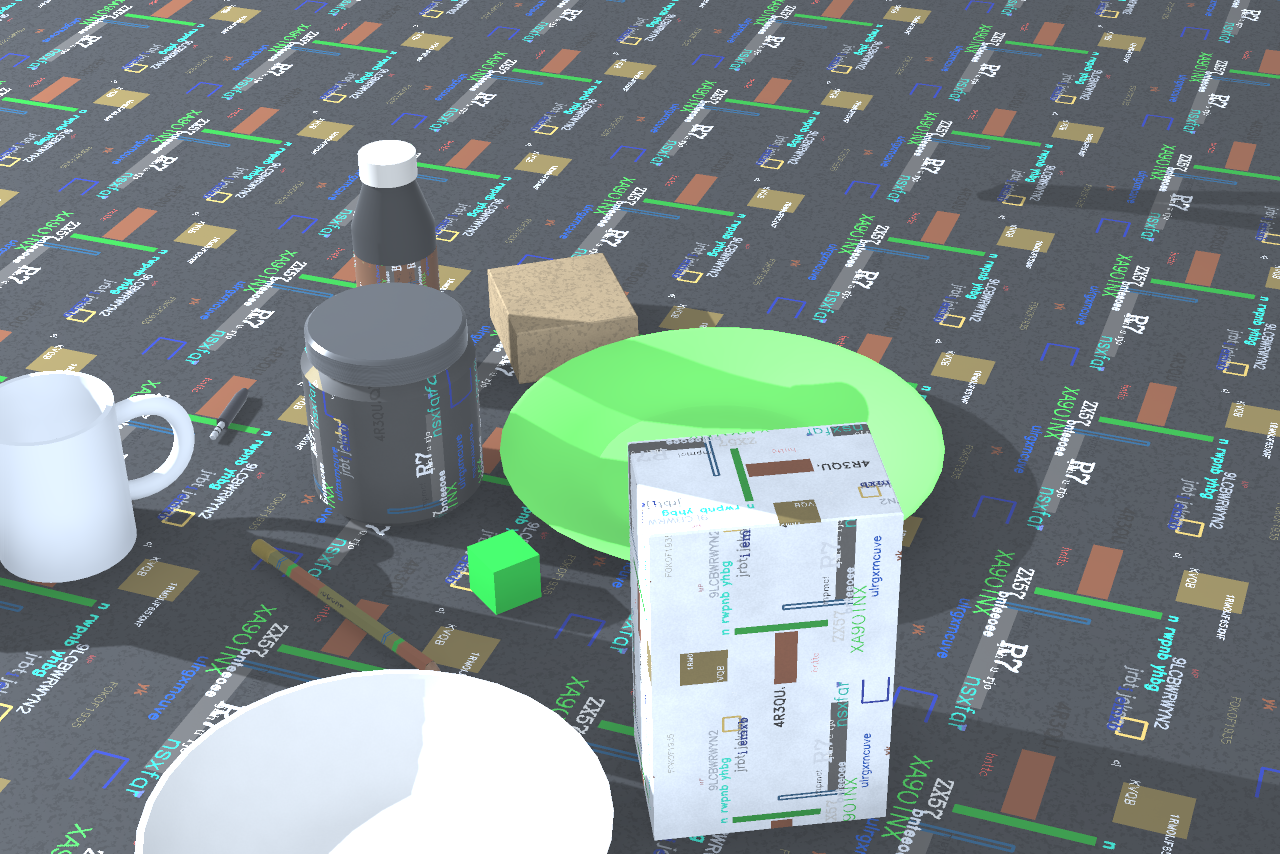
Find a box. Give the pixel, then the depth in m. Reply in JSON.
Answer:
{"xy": [763, 627], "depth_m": 0.849}

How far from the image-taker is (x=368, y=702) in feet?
3.070

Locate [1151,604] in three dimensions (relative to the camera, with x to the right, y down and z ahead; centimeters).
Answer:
(23.9, 8.3, 102.9)

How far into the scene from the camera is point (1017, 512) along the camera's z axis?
3.587ft

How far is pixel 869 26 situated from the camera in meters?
1.611

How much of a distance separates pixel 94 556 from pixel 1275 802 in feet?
1.811

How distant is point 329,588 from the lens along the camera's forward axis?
1.038 meters

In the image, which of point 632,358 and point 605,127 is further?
point 605,127

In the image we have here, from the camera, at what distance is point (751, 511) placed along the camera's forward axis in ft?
2.725

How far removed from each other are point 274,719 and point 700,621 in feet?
0.654

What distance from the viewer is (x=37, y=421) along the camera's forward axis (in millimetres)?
1080

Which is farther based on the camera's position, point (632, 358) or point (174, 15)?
point (174, 15)

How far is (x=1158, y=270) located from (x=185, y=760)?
2.210 ft

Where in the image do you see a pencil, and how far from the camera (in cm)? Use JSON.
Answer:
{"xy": [343, 606], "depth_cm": 102.6}

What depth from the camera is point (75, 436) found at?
1021 mm

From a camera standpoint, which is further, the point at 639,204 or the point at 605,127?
the point at 605,127

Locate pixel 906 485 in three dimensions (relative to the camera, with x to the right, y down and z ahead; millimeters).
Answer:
(131, 29, 1083)

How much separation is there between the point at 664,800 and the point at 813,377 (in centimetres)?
34.5

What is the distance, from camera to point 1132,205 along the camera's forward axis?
1.367m
